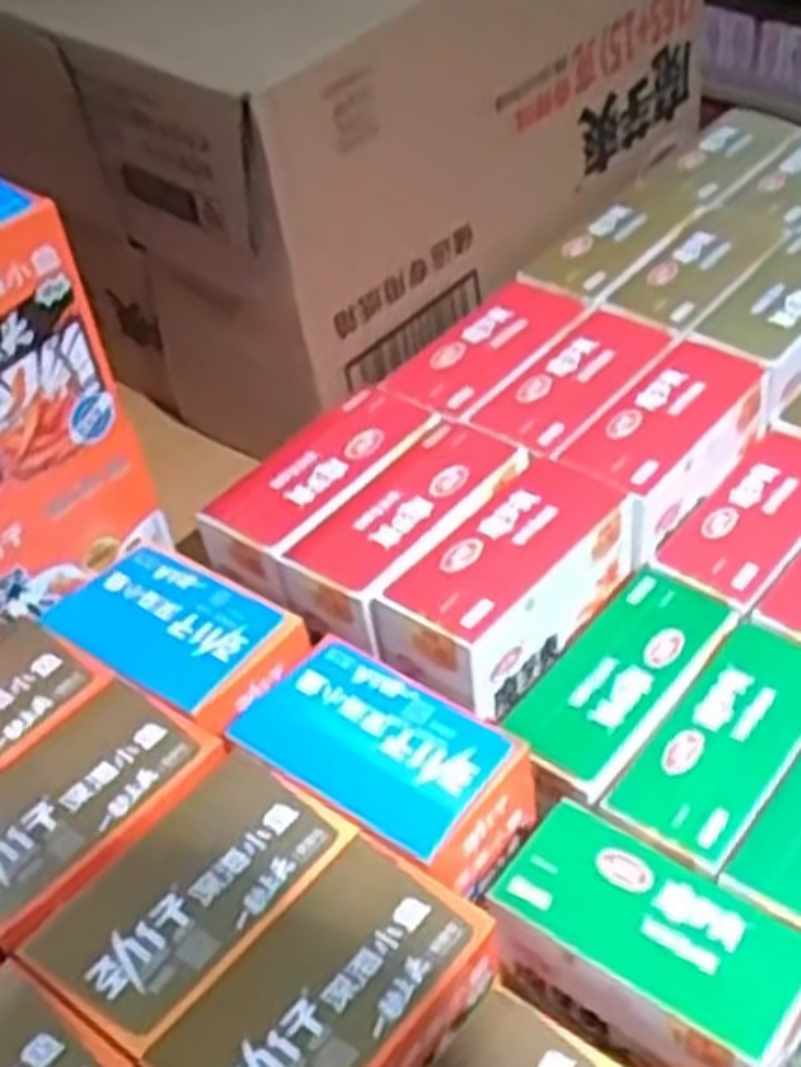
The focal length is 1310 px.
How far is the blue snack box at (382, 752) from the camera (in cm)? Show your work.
Edges: (281, 679), (520, 841)
Actual size ≈ 13.0 cm
Size in pixels = √((520 - 281)² + (841 - 679)²) = 289 px
Distance from the camera = focal length × actual size / size in pixels = 1310 × 13.0 / 289 = 58.9 cm
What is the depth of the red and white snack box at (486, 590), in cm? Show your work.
Edges: (600, 480), (421, 683)
Actual size ≈ 13.9 cm
Size in pixels = √((600 - 421)² + (683 - 480)²) = 271 px
Distance from the camera = focal length × actual size / size in pixels = 1310 × 13.9 / 271 = 67.2 cm
